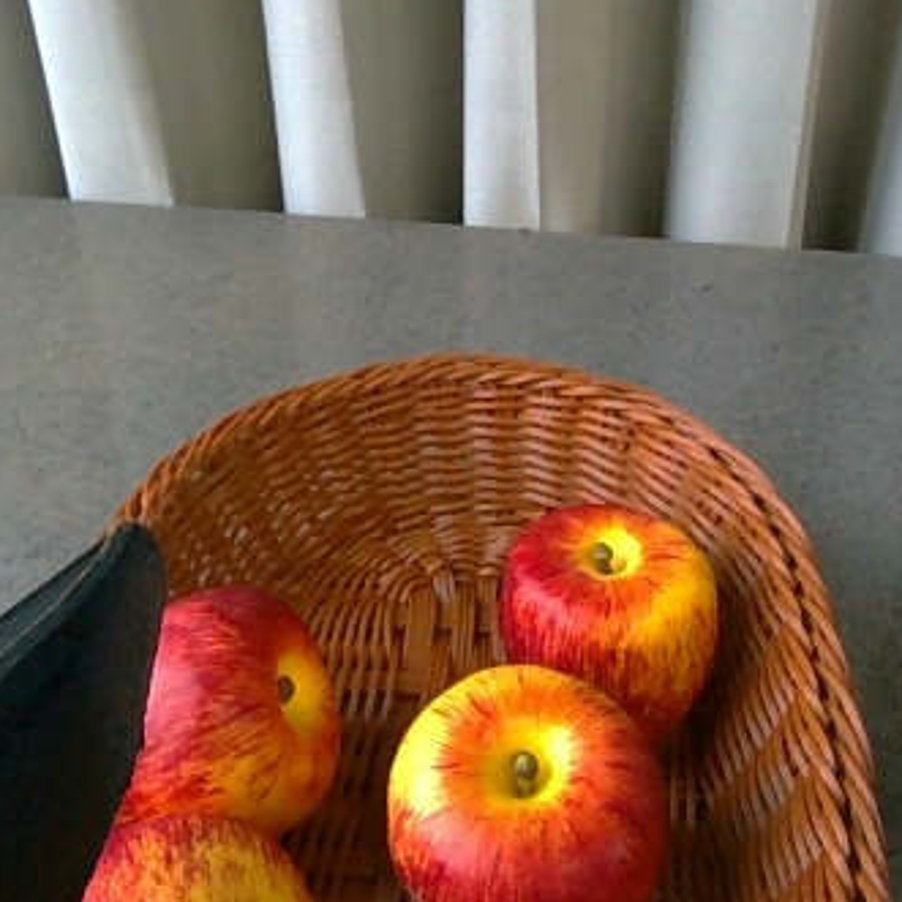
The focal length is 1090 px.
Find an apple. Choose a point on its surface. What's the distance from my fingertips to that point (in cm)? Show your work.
Where the fingertips would meet: pixel (587, 563), depth ≈ 10.2 cm
Apple: pixel (530, 821), depth ≈ 26.1 cm
Ahead = object depth − fingertip depth = 26.1 − 10.2 = 15.9 cm
Right of the fingertips ≈ 0.0 cm
Down from the fingertips ≈ 9.6 cm
Straight-line distance = √(ahead² + right² + down²) = √(15.9² + 0.0² + 9.6²) = 18.6 cm
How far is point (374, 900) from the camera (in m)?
0.300
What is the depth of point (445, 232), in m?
0.697
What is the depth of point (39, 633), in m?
0.081
